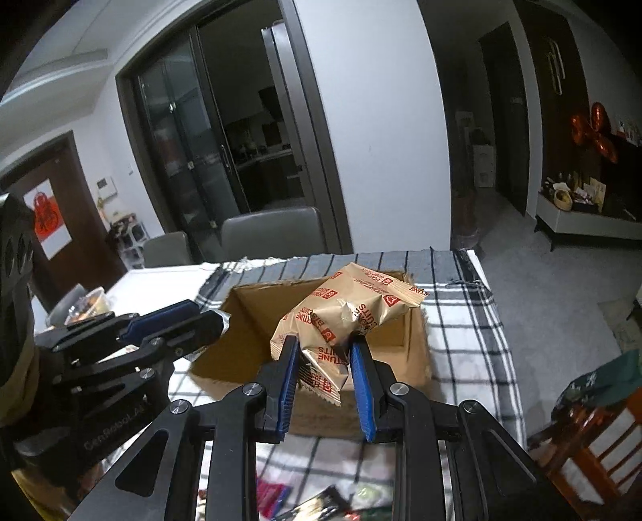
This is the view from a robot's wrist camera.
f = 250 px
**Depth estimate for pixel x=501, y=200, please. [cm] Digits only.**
232.3

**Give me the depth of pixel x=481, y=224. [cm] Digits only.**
197.2

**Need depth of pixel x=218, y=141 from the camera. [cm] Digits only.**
133.9

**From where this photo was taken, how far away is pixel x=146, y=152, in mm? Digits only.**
1441

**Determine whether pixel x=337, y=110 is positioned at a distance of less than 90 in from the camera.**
yes

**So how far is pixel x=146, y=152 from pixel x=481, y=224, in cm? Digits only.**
303.5

